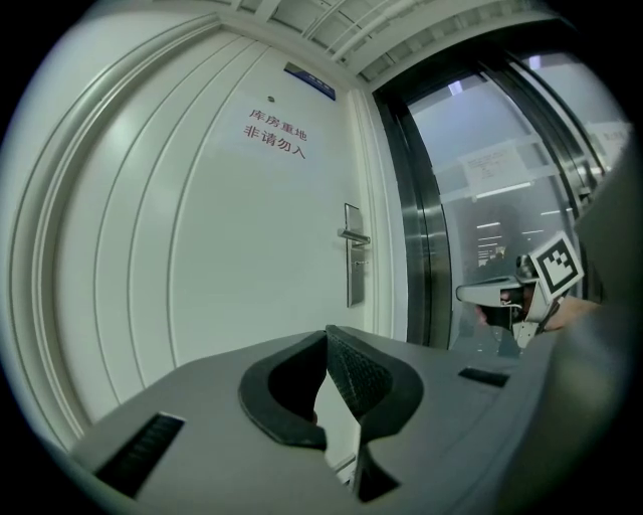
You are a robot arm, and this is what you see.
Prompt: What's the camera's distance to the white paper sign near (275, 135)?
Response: 0.350 meters

